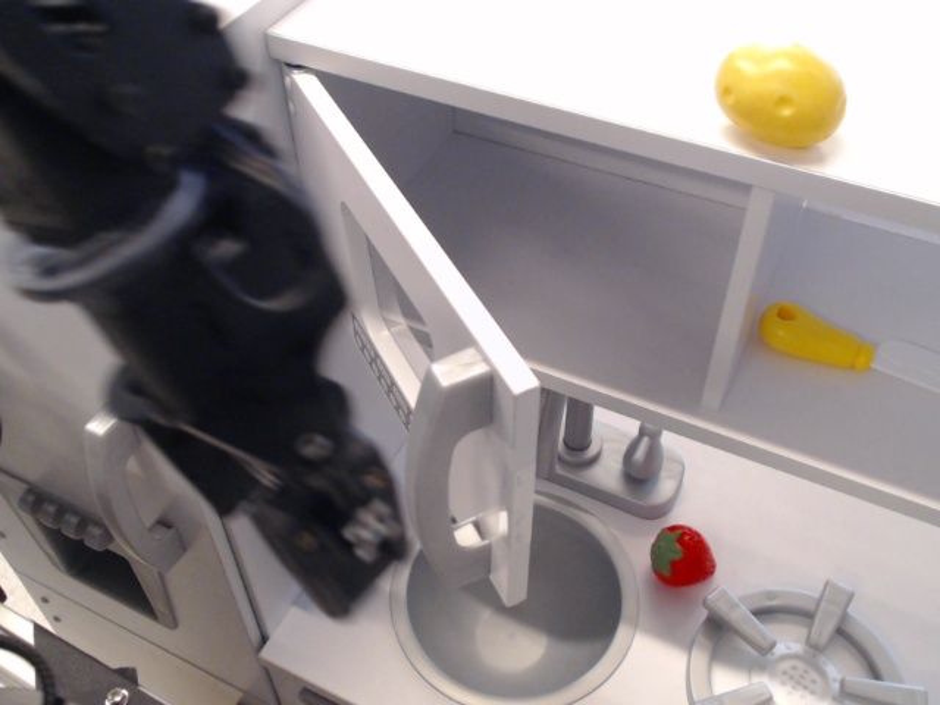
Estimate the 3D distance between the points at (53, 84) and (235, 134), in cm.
4.8
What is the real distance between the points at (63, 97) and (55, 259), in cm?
3.5
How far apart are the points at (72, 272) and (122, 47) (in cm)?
4.1
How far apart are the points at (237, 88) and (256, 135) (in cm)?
1.5
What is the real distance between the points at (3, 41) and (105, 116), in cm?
2.0
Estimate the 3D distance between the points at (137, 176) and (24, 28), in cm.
3.5
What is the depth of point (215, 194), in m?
0.18
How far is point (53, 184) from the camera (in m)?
0.15
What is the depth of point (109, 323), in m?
0.19
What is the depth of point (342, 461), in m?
0.17
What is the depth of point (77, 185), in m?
0.16
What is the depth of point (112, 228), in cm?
16.3
